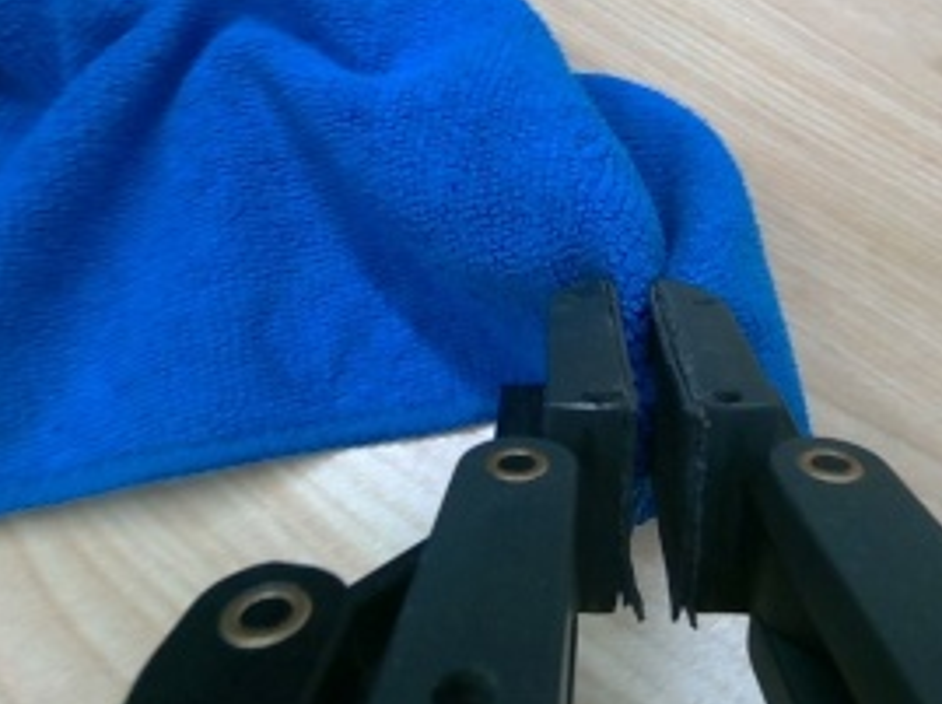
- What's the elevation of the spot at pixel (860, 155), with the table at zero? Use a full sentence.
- The spot at pixel (860, 155) is 0 mm above the table.
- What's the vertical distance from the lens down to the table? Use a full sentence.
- The camera is 137 mm above the table.
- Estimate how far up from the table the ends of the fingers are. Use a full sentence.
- The tool tip's height over the table is 36 mm.
